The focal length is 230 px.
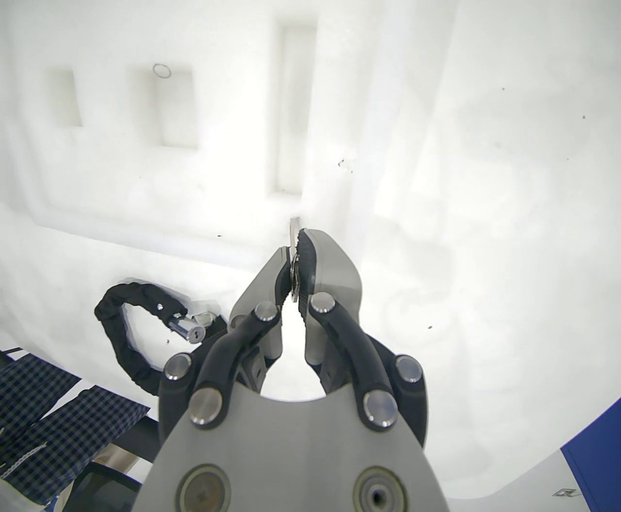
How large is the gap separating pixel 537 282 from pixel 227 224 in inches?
10.14

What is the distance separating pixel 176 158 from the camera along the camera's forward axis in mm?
165

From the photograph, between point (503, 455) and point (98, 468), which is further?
point (98, 468)

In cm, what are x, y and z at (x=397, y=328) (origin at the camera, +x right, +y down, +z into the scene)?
(9.5, 8.5, 22.5)

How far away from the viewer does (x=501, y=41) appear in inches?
4.79

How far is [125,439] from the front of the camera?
921 mm

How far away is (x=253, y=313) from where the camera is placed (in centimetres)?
8.4

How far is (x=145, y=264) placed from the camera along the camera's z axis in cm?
25.5

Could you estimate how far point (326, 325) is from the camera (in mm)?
80

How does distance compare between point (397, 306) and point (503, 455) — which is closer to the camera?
point (397, 306)

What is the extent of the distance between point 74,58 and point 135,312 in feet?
0.896

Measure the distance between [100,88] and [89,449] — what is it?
3.174 ft

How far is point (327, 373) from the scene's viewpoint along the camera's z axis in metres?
0.084

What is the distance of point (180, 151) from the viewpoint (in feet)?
0.534

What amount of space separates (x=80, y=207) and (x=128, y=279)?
10.7cm

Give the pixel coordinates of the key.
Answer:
(293,226)

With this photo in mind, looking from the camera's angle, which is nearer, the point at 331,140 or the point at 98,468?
the point at 331,140

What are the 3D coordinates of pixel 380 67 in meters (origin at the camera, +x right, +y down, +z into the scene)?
(0.041, -0.091, 0.115)
